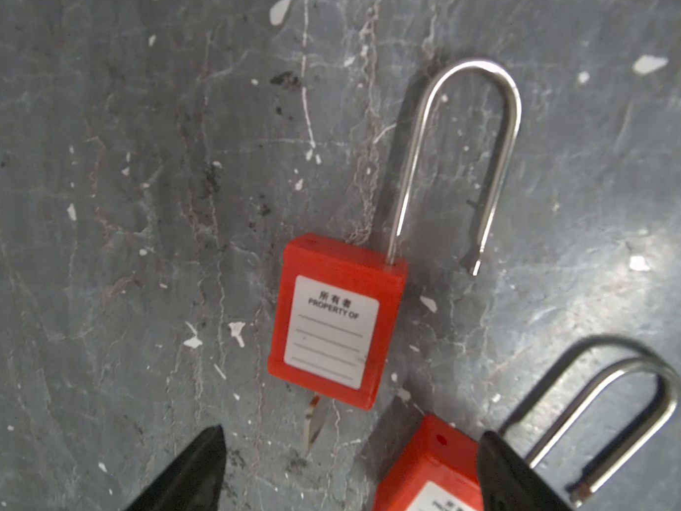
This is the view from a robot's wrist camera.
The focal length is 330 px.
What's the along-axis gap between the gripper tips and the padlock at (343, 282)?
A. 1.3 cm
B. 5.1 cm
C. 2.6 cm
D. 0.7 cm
C. 2.6 cm
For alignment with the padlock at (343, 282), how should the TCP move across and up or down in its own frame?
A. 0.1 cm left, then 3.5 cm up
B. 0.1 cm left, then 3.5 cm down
A. 0.1 cm left, then 3.5 cm up
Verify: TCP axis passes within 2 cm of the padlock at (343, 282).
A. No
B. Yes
A. No
